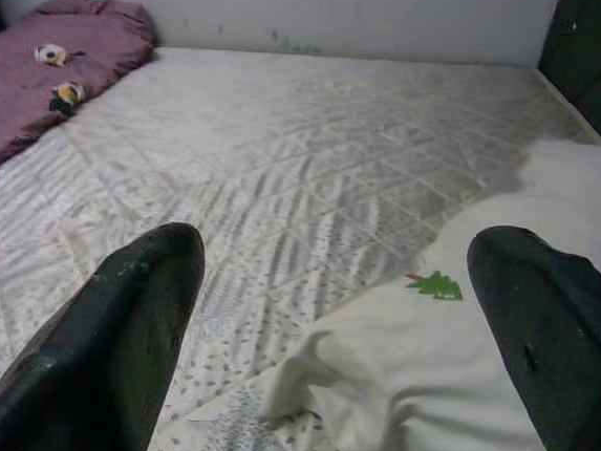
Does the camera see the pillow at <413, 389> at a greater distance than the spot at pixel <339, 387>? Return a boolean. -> False
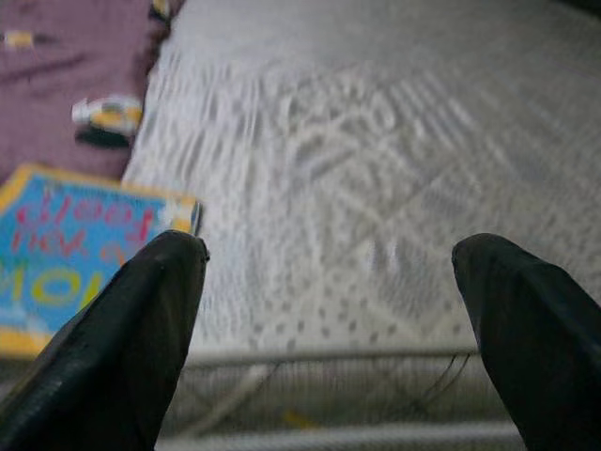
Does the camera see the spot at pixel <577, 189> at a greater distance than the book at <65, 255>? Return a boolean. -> True
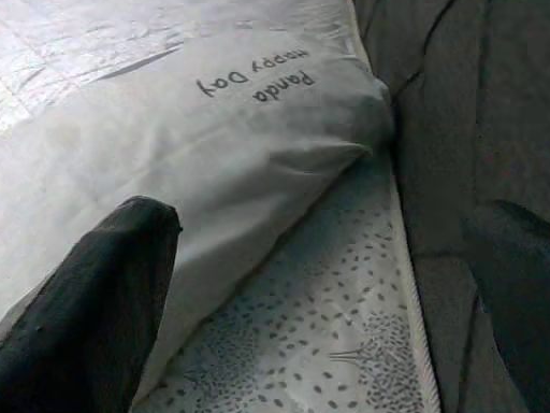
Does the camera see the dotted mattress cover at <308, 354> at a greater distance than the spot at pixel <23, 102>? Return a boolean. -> False
